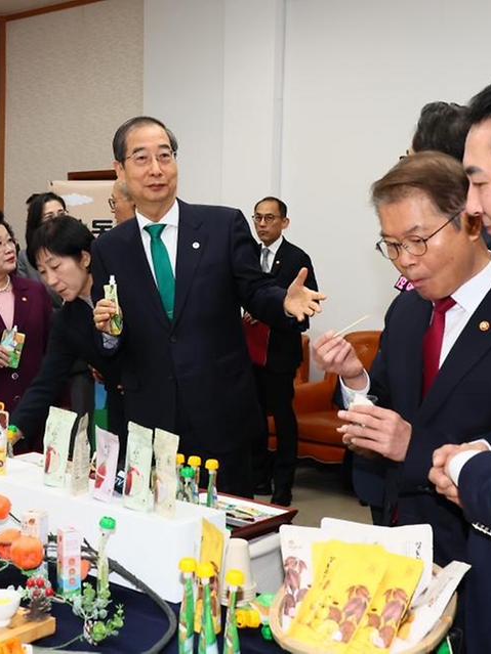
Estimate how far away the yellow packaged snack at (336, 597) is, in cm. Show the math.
Edge pixels: (354, 543), (320, 651)
Physical size ≈ 18.7 cm
Size in the image = √((354 − 320)² + (651 − 543)²) = 113 px
Focal length ≈ 970 px
Distance from the camera = focal length × physical size / size in the image = 970 × 18.7 / 113 = 160.5 cm
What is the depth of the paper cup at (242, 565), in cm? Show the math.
Edge pixels: (240, 538), (240, 603)
Physical size ≈ 12.9 cm
Size in the image = 603 − 538 = 65 px
Distance from the camera = focal length × physical size / size in the image = 970 × 12.9 / 65 = 192.5 cm
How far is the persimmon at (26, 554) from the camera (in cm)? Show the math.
Edge pixels: (26, 535), (26, 570)
Physical size ≈ 7.3 cm
Size in the image = 570 − 535 = 35 px
Distance from the camera = focal length × physical size / size in the image = 970 × 7.3 / 35 = 202.3 cm
